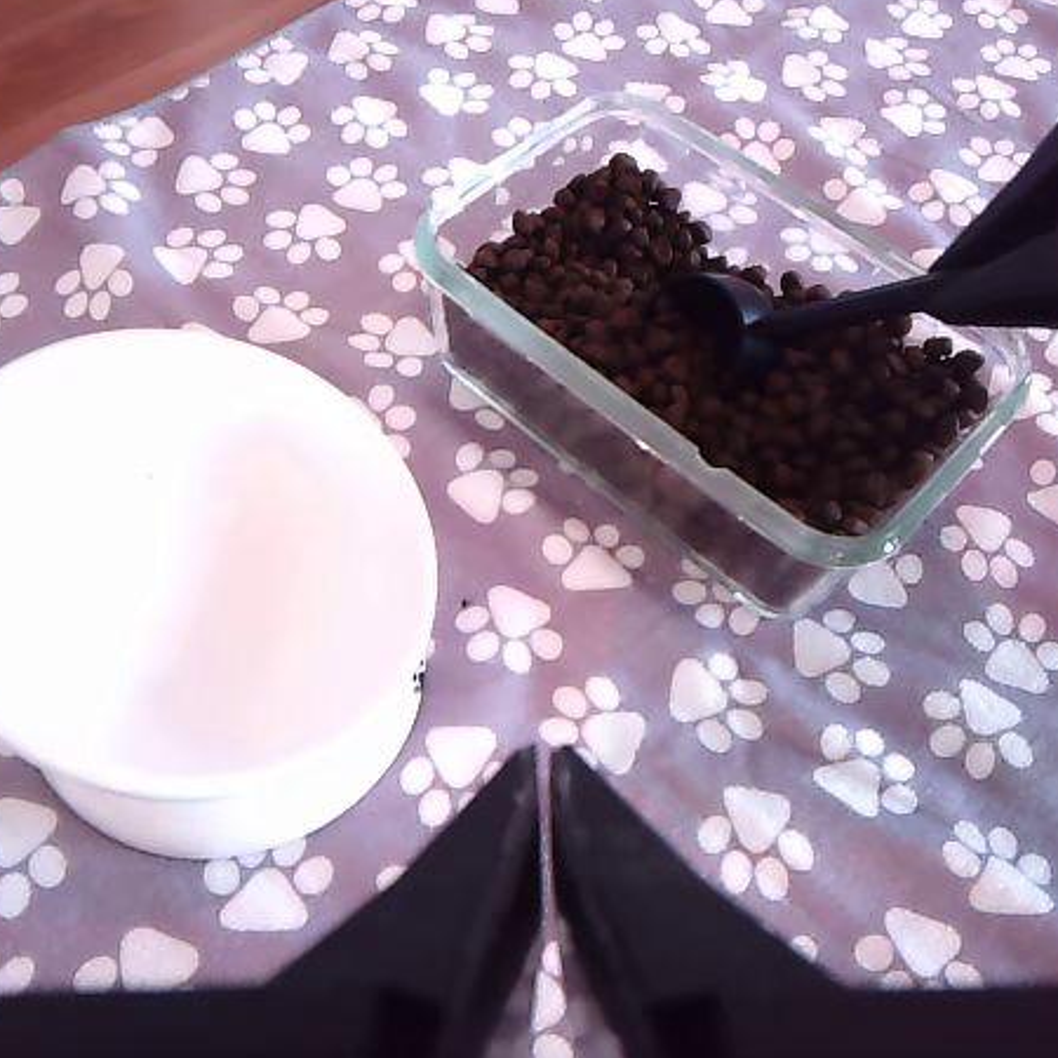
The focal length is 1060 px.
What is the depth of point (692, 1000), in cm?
6.3
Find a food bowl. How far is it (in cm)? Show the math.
Position in the image: (161, 563)
Endpoints: (21, 756), (340, 391)
Size in the image = √((340 − 21)² + (756 − 391)²) = 485 px
Real size ≈ 13.0 cm
Distance = focal length × real size / size in the image = 1060 × 13.0 / 485 = 28.4 cm
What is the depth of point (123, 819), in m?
0.290
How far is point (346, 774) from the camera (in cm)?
30.1
